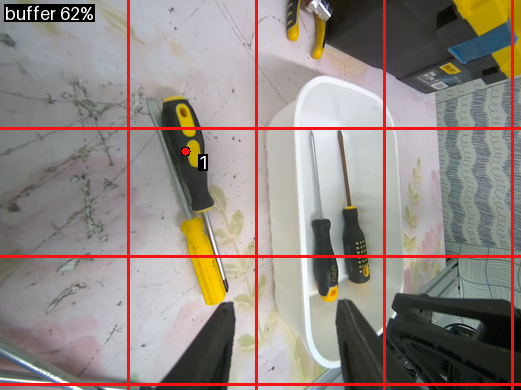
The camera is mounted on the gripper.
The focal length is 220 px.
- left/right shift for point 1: 8 cm left
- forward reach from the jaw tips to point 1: 10 cm
